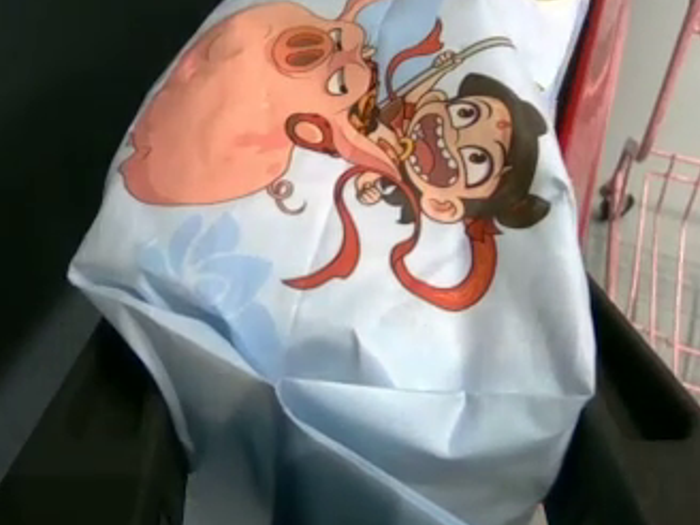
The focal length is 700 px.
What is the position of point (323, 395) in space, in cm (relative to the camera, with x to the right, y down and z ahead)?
(-0.3, 1.5, 8.0)

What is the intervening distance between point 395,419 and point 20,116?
0.867 ft

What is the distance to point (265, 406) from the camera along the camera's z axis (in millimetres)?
81

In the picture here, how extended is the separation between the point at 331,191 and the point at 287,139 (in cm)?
1.0

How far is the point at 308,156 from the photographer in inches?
3.69

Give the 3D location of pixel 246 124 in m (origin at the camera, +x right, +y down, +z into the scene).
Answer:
(-0.014, -0.019, 0.095)

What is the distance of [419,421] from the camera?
0.266ft

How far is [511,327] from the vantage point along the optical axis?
3.38 inches

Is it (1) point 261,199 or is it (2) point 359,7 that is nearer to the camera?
(1) point 261,199

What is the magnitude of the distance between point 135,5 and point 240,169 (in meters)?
0.304

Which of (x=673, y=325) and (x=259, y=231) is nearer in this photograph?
(x=259, y=231)

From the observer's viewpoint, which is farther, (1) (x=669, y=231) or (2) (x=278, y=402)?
(1) (x=669, y=231)

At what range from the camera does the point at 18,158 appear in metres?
0.270

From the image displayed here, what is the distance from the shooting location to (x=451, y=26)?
0.344 ft

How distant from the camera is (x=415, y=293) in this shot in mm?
87

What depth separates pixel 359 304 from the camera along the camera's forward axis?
3.34 inches

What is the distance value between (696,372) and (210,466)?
1.217 metres

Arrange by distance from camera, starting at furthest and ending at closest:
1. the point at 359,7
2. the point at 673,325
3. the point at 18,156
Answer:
the point at 673,325, the point at 18,156, the point at 359,7

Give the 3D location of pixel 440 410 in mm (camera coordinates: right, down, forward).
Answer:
(10, 17, 82)

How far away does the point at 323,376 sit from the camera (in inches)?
3.23

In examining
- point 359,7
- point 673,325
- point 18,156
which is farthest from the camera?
point 673,325

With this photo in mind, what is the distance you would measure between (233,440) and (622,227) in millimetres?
1382
